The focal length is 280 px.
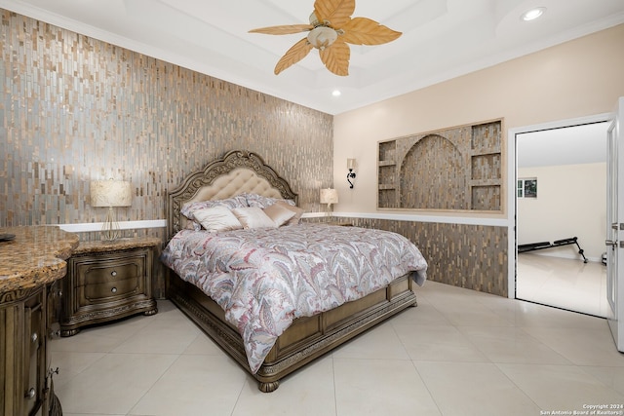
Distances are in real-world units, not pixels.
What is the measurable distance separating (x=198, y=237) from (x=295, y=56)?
197 centimetres

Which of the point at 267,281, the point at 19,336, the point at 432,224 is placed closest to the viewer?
the point at 19,336

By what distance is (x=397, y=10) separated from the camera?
10.4ft

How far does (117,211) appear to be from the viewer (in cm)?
307

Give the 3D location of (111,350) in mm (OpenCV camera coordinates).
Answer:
(-1574, 1118, 2201)

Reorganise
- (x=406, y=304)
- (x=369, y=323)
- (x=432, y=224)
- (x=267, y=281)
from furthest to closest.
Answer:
(x=432, y=224) > (x=406, y=304) > (x=369, y=323) > (x=267, y=281)

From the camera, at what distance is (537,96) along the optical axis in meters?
3.18

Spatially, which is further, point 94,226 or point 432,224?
point 432,224

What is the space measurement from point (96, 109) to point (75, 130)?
0.97 feet

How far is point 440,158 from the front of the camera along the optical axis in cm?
405

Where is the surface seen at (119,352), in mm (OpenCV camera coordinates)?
(-1494, 1120, 2174)

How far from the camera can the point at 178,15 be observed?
3.05 m

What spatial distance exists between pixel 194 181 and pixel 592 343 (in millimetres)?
4254

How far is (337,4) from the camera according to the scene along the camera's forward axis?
193 centimetres

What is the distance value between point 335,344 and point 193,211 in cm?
215

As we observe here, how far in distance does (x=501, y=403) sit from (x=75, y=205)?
3856 mm

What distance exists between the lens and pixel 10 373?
82 cm

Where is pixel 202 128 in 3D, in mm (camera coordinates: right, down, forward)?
(-1451, -1057, 3705)

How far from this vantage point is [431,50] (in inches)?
142

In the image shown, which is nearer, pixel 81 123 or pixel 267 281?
pixel 267 281

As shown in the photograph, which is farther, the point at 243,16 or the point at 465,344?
the point at 243,16

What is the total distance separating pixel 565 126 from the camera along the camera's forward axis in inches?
118

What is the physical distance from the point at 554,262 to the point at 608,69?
3.78 meters
